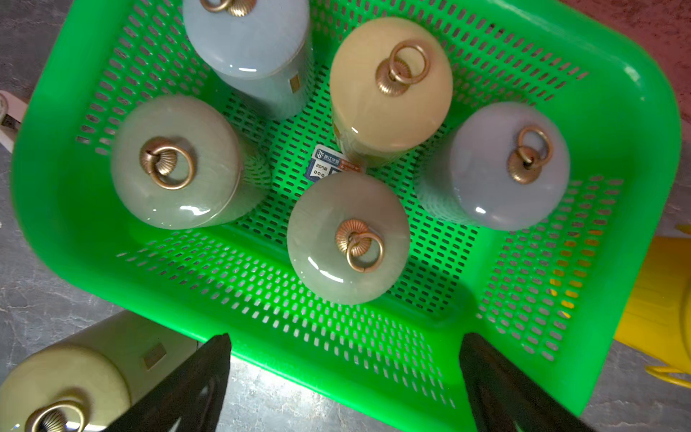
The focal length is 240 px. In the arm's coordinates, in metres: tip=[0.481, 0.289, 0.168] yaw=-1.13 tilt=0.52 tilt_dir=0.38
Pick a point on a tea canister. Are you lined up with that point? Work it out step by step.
Tea canister: at (190, 173)
Where the gripper would land: (338, 303)
Offset right in the picture ≈ -0.088 m
Offset up in the picture ≈ 0.072 m
Picture right, in the arm's axes = (cos(yaw), sin(yaw)) = (cos(-1.13), sin(-1.13)) = (0.427, -0.904)
Picture up, in the arm's axes = (-sin(yaw), cos(yaw)) = (0.904, 0.427)
Move = offset right × picture right + offset up × picture up = -0.088 × (0.427, -0.904) + 0.072 × (0.904, 0.427) = (0.028, 0.110) m
Target = tip + move = (0.481, 0.289) + (0.028, 0.110) = (0.509, 0.399) m
Distance to move = √(0.028² + 0.110²) = 0.114 m
Lined up (within 0.02 m)? 0.114 ≥ 0.02, so no
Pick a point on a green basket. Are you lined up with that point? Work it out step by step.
Green basket: at (536, 287)
Where the gripper would land: (338, 303)
Offset right in the picture ≈ 0.157 m
Offset up in the picture ≈ 0.002 m
Picture right, in the arm's axes = (cos(yaw), sin(yaw)) = (cos(-1.13), sin(-1.13)) = (0.427, -0.904)
Picture up, in the arm's axes = (-sin(yaw), cos(yaw)) = (0.904, 0.427)
Move = offset right × picture right + offset up × picture up = 0.157 × (0.427, -0.904) + 0.002 × (0.904, 0.427) = (0.069, -0.141) m
Target = tip + move = (0.481, 0.289) + (0.069, -0.141) = (0.550, 0.148) m
Distance to move = √(0.069² + (-0.141)²) = 0.157 m
Lined up (within 0.02 m)? 0.157 ≥ 0.02, so no
